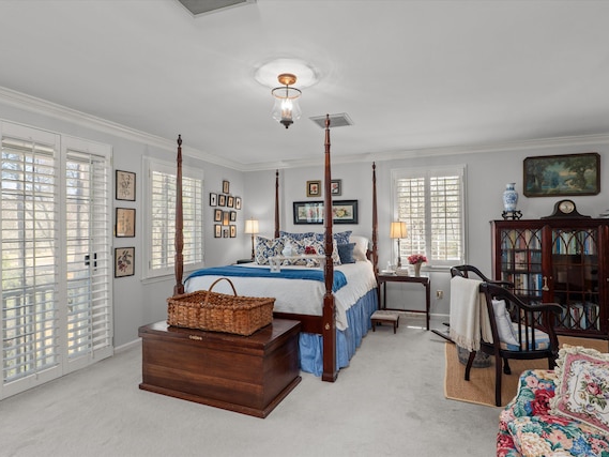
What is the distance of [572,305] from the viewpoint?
13.5 ft

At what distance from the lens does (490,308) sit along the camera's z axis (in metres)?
2.62

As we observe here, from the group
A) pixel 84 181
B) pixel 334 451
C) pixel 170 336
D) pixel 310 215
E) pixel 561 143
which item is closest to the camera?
pixel 334 451

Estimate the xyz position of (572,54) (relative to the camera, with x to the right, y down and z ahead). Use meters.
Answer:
(1.72, -1.12, 2.26)

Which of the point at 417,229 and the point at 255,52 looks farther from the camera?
the point at 417,229

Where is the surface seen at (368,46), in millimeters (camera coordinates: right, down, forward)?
(396, -1115, 2203)

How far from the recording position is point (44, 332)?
324cm

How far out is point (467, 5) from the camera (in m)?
1.79

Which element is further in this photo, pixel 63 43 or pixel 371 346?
pixel 371 346

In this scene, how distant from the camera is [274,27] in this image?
6.61ft

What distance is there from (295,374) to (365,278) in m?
1.76

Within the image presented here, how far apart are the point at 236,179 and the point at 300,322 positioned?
3.53 metres

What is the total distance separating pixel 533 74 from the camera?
2.57 m

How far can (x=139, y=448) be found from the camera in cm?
225

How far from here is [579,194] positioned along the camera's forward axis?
438 centimetres

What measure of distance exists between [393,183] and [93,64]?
154 inches

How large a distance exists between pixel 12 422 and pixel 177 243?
5.72 ft

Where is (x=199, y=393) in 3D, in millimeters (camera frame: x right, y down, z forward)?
(-806, 1273, 2826)

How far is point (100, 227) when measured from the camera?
3.77 m

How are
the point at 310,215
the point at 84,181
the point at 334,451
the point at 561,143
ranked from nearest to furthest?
1. the point at 334,451
2. the point at 84,181
3. the point at 561,143
4. the point at 310,215

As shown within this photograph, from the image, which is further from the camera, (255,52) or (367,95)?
(367,95)

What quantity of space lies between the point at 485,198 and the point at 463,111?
1804mm

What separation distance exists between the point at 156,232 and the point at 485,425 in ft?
12.7
